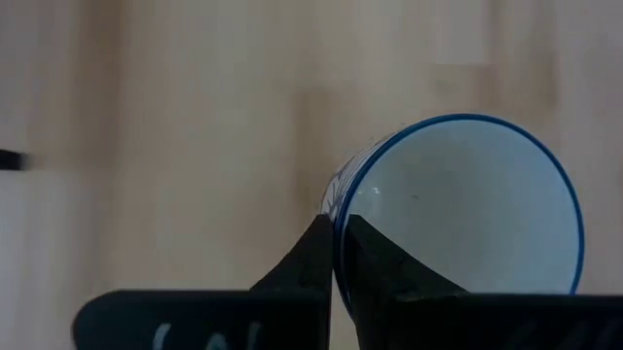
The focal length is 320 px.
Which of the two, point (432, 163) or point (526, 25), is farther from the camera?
point (526, 25)

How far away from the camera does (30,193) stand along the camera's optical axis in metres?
0.192

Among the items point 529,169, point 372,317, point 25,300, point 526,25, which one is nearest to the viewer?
point 372,317

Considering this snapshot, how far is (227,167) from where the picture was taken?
20.2cm

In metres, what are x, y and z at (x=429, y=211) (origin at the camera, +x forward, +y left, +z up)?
(0.127, -0.047, -0.013)

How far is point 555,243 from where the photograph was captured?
0.375 ft

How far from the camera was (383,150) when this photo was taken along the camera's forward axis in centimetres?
10.7

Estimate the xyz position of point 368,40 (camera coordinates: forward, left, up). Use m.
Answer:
(0.214, -0.037, 0.094)

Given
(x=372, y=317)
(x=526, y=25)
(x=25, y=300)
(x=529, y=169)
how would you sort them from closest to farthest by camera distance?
(x=372, y=317), (x=529, y=169), (x=25, y=300), (x=526, y=25)

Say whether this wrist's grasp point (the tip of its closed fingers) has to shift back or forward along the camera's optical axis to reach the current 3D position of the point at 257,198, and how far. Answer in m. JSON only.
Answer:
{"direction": "forward", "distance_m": 0.093}

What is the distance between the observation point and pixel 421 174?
0.401 feet

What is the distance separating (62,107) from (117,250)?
9.6cm

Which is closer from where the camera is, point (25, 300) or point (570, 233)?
point (570, 233)

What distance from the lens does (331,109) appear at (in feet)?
0.687

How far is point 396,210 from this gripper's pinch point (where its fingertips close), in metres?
0.030

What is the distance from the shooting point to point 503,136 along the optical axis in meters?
0.108

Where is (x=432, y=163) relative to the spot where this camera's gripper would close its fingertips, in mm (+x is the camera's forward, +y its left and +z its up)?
(10, -35, 25)

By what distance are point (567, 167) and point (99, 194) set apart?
31.5cm

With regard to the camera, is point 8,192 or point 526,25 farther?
point 526,25

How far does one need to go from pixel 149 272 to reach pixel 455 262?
175 millimetres

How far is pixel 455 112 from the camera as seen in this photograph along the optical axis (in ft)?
0.704

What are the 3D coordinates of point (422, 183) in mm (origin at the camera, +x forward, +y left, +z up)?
(124, -43, -2)

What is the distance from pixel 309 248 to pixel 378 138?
0.481 feet

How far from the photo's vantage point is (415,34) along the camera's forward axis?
0.217 m

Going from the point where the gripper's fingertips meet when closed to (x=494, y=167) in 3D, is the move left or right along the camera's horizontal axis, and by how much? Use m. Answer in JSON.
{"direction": "right", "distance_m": 0.056}

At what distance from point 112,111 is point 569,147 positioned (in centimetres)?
31.2

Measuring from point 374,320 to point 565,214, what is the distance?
0.088 meters
